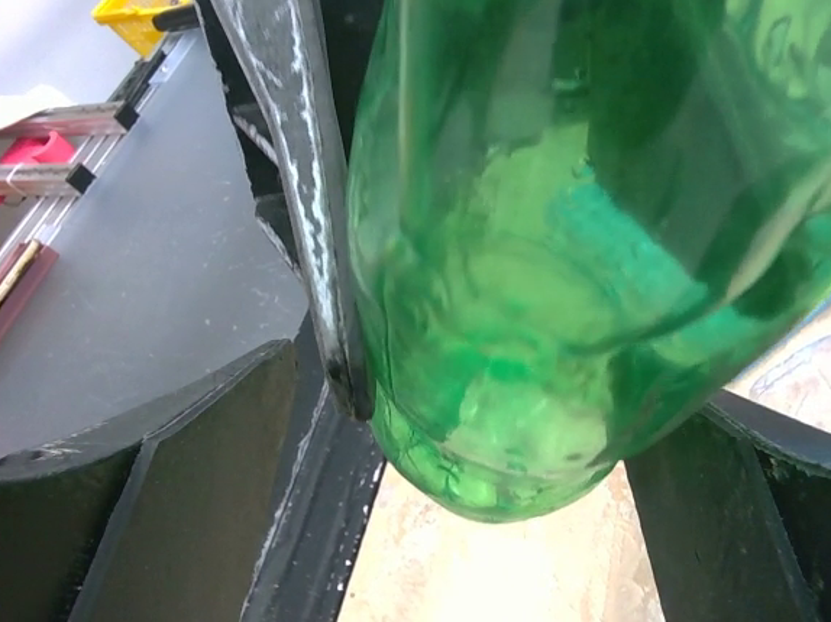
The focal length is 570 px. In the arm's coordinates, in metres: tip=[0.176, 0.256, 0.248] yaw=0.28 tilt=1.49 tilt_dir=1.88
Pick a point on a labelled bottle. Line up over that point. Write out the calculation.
Labelled bottle: pixel (630, 151)
Going straight down, the gripper lands at: (447, 351)
Gap right in the image ≈ 0.046 m
Gap up in the image ≈ -0.028 m (as if seen from straight overhead; perspective puts the point's pixel above the landing spot)
Image right, in the arm's axes = (cos(yaw), sin(yaw)) = (cos(0.28), sin(0.28)) = (0.961, 0.276)
Image up, in the arm's axes = (-sin(yaw), cos(yaw)) = (-0.276, 0.961)
Move = gap right × image right + gap up × image up = 0.046 × (0.961, 0.276) + (-0.028) × (-0.276, 0.961) = (0.052, -0.014) m
New position = tip + move = (0.176, 0.256) + (0.052, -0.014) = (0.228, 0.242) m
Length of the move = √(0.052² + (-0.014)²) = 0.054 m
Lined up already (within 0.02 m)? 0.054 ≥ 0.02, so no
